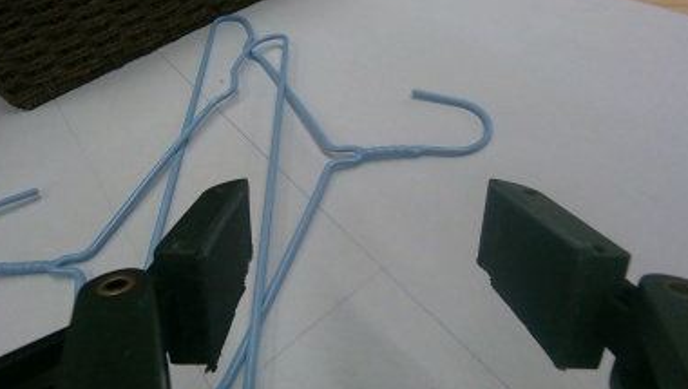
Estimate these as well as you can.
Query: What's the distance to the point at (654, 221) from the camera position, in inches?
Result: 7.5
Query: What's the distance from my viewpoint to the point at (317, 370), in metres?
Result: 0.166
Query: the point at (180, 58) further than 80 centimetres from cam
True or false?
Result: False
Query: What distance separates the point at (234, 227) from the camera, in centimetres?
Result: 8.5
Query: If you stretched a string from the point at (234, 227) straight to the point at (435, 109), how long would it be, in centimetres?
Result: 20.0
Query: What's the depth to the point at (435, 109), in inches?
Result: 10.1
